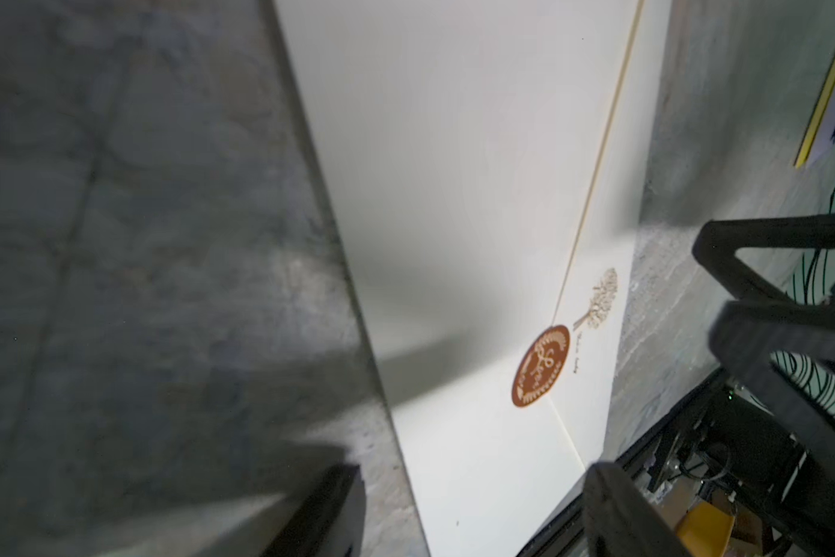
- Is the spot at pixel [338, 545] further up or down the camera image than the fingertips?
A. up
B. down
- B
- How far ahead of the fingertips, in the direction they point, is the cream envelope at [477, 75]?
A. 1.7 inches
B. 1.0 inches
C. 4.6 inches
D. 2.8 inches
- B
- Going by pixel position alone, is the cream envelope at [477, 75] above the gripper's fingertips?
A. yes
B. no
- A
